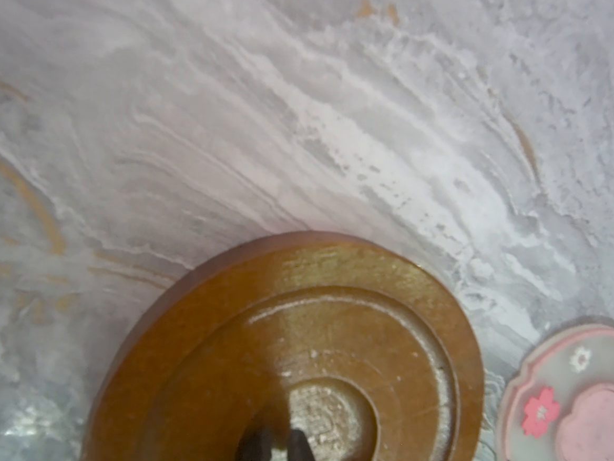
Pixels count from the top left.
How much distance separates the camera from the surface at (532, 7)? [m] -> 0.104 m
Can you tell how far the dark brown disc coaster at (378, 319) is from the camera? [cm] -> 9.1 cm
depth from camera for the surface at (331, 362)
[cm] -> 9.0 cm
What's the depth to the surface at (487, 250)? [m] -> 0.114 m
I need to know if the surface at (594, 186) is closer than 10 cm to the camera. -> No
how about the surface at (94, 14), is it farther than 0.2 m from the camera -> No
